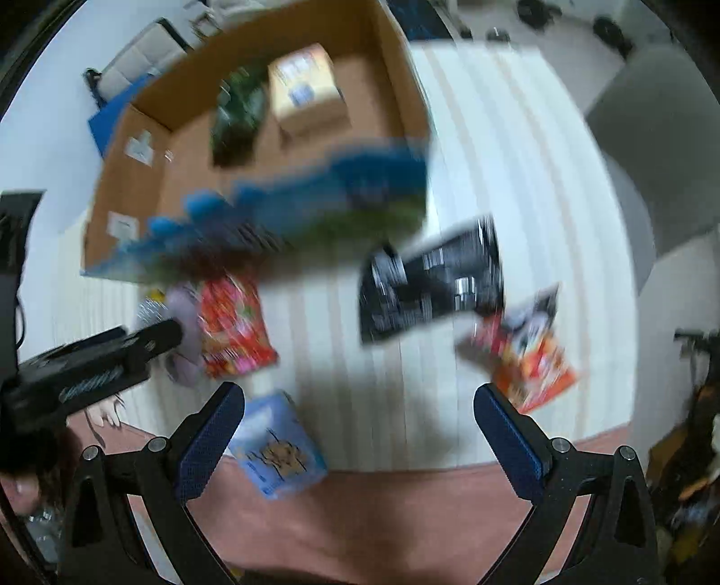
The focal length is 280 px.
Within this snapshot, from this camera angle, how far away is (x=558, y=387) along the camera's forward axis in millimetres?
171

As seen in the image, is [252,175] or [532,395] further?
[252,175]

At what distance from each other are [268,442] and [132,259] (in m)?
0.20

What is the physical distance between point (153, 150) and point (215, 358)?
304 millimetres

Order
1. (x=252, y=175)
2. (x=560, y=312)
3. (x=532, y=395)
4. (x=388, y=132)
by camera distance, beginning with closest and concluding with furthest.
(x=532, y=395), (x=560, y=312), (x=388, y=132), (x=252, y=175)

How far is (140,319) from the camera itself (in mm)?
257

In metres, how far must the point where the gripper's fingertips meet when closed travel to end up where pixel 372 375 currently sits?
0.10

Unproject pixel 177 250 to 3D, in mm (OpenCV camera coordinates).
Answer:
(-143, -44, 183)

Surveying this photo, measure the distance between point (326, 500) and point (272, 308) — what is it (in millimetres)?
205

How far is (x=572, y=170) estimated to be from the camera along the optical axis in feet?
0.62

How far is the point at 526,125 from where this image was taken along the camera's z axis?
20.0 centimetres

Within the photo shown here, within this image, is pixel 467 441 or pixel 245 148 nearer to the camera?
pixel 467 441

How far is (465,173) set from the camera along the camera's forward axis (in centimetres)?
21.5

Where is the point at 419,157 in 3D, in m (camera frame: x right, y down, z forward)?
(0.029, -0.069, 0.115)

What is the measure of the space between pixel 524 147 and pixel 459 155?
0.07 metres

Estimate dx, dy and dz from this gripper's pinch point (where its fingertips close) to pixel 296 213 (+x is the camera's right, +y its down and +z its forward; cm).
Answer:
(-4.0, -9.4, 3.4)

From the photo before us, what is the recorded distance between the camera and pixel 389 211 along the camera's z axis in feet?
0.59

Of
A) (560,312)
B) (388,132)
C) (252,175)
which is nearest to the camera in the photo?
(560,312)

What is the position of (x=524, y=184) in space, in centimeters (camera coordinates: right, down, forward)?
(15.2, -11.1, 20.3)

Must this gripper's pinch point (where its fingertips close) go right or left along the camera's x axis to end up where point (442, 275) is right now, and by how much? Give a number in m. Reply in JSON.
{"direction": "right", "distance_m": 0.061}

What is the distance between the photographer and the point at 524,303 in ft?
0.67

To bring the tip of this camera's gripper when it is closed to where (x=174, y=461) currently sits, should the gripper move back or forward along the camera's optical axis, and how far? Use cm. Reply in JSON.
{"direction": "back", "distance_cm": 7.3}

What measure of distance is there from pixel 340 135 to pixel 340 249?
11.8 centimetres

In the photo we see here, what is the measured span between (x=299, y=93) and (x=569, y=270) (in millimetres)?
288

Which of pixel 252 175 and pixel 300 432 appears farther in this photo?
pixel 252 175

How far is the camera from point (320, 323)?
0.24 metres

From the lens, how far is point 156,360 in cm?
28.4
